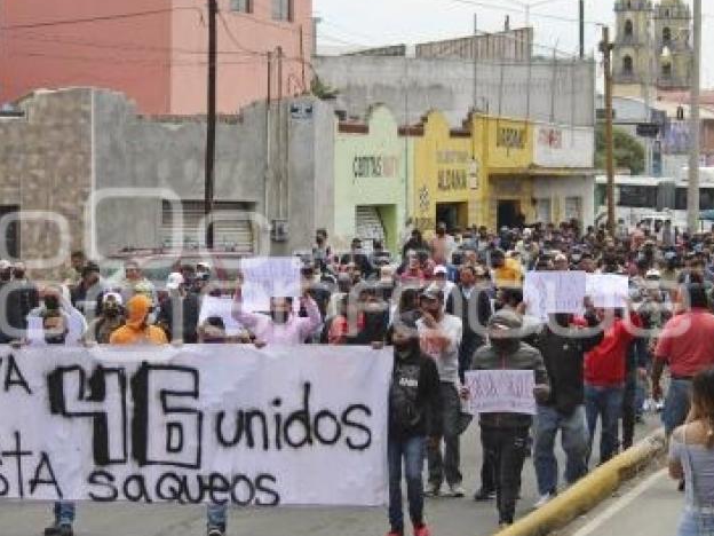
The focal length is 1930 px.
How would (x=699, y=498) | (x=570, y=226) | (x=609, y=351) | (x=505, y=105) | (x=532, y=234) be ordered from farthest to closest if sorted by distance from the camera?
(x=505, y=105), (x=570, y=226), (x=532, y=234), (x=609, y=351), (x=699, y=498)

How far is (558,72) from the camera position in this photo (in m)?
76.2

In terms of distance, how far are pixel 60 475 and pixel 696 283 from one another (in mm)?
5940

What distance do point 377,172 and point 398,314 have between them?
113 ft

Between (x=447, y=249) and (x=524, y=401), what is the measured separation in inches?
662

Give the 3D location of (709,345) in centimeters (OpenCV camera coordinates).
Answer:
(266, 58, 1463)

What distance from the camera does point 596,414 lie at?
1610 centimetres

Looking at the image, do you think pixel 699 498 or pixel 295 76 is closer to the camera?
pixel 699 498

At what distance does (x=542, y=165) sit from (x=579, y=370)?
4714 cm

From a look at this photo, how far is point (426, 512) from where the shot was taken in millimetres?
14289

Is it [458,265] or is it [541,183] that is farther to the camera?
[541,183]

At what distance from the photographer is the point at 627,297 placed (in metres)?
18.0

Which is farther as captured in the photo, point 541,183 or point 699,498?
point 541,183

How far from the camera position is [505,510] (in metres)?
13.2

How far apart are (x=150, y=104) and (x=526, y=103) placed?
985 inches

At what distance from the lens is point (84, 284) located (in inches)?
790

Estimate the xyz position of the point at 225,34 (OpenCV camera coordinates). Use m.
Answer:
(-3.75, -6.67, 55.30)

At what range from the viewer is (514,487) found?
13183 millimetres

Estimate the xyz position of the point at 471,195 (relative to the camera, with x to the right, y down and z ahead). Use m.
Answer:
(3.29, -2.08, 55.33)

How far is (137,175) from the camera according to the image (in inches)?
1617

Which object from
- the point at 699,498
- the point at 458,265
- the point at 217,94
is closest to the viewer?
the point at 699,498

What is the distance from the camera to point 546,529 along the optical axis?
13.3m

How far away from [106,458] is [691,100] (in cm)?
3150
